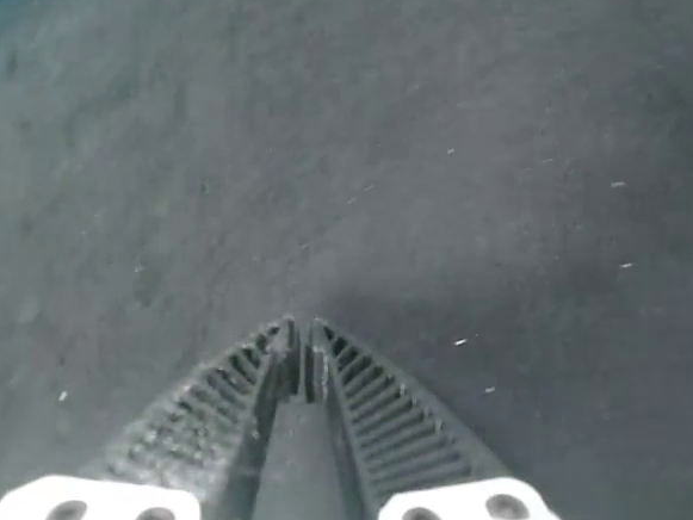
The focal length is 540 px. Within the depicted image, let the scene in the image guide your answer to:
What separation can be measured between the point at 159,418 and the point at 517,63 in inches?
4.76

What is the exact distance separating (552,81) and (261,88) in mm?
77

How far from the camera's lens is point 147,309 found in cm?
14.0

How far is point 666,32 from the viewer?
143mm

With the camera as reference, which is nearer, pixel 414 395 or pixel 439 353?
pixel 414 395

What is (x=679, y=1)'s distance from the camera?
0.143m

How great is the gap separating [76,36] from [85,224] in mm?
52

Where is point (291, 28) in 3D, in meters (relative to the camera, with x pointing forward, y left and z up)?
(0.145, 0.015, 0.063)

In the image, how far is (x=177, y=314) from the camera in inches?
5.51

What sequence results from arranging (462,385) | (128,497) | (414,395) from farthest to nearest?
(462,385)
(414,395)
(128,497)

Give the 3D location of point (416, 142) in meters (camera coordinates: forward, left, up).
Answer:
(0.142, -0.018, 0.031)

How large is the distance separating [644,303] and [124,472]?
0.402 ft

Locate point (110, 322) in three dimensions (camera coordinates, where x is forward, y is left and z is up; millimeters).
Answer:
(140, 61, -16)

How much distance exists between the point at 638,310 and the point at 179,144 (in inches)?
4.92

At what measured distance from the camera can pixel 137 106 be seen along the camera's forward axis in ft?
0.474

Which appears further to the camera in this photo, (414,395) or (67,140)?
(67,140)

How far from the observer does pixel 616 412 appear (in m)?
0.135

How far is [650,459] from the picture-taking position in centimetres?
13.4

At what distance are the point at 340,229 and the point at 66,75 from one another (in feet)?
0.283

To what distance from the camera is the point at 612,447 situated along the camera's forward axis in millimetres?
134

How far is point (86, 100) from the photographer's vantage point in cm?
14.5

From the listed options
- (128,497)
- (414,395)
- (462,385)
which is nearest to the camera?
(128,497)

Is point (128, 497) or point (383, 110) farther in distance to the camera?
point (383, 110)
